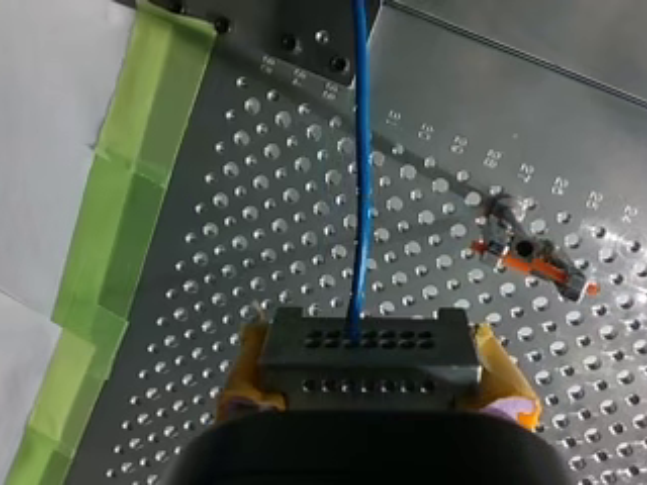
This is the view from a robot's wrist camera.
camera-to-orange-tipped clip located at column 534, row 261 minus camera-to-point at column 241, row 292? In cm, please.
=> -19.8 cm.
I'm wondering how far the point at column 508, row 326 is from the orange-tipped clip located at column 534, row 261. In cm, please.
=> 17.2 cm.
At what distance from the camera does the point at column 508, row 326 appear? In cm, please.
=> 35.0 cm.
